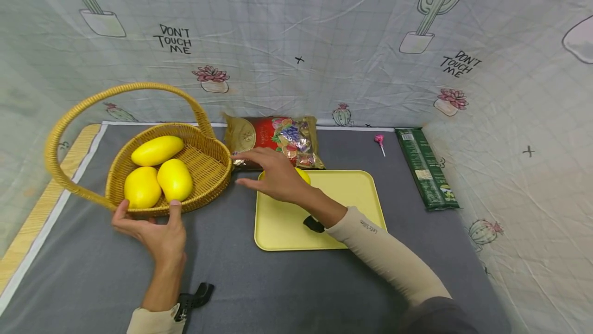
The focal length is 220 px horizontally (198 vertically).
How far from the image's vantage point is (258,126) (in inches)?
23.94

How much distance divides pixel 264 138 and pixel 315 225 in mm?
289

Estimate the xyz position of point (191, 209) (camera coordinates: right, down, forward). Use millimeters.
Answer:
(-245, 102, 496)

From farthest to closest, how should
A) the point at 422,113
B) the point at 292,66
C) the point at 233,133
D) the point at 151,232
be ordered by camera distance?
the point at 422,113, the point at 233,133, the point at 292,66, the point at 151,232

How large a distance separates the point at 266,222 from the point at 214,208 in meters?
0.129

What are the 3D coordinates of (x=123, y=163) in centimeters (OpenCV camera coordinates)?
(-40.0, -1.4, 49.7)

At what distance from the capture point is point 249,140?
1.893ft

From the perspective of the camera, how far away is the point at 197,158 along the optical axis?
0.580 metres

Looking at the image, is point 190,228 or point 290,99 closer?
point 190,228

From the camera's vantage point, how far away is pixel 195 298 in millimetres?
385

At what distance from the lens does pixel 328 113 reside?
681mm

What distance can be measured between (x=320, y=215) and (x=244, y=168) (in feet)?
0.896

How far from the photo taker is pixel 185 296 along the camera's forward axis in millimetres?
379

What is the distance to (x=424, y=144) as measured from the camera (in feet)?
2.188

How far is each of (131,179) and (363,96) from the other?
2.043 feet

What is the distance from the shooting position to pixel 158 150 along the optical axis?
1.682 feet

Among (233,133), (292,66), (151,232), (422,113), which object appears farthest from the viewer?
(422,113)

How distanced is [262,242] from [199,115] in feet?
1.090

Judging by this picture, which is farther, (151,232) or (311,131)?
(311,131)

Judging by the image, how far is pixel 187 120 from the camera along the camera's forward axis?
2.084ft

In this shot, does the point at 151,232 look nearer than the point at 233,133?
Yes

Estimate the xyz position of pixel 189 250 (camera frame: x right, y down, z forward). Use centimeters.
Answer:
(-23.2, 19.2, 46.2)

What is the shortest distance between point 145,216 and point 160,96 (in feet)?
1.113
